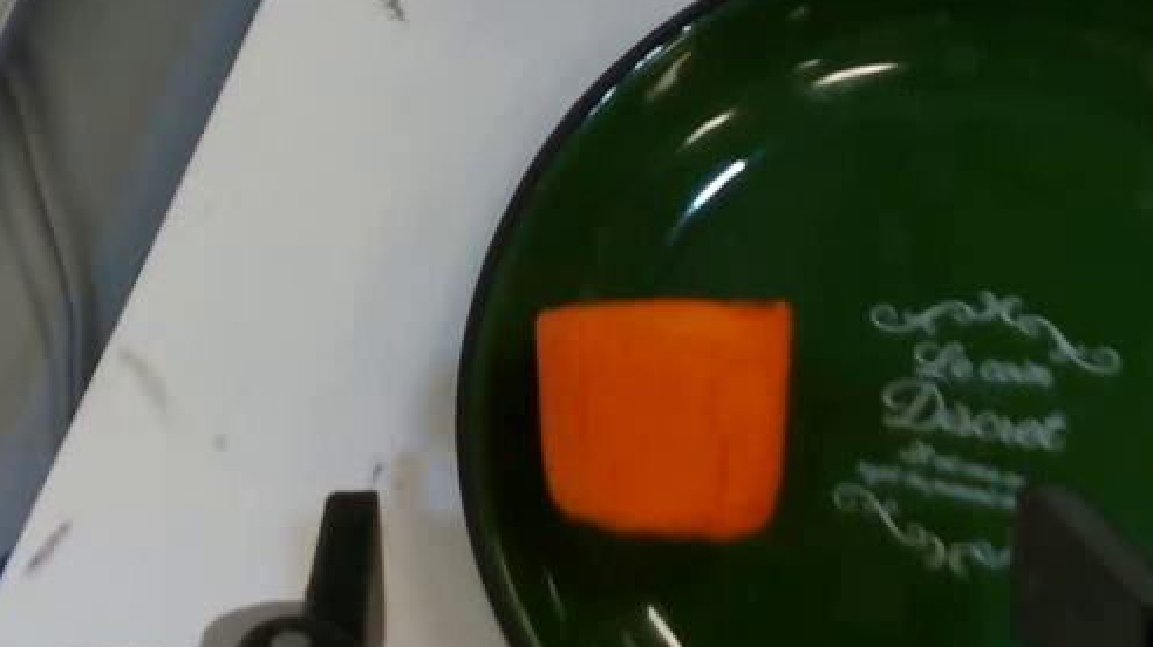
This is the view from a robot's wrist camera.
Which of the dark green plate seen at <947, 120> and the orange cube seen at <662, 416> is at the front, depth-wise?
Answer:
orange cube
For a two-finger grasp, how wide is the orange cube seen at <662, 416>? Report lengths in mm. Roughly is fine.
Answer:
54
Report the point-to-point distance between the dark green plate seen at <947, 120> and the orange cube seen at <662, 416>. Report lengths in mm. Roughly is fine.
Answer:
113
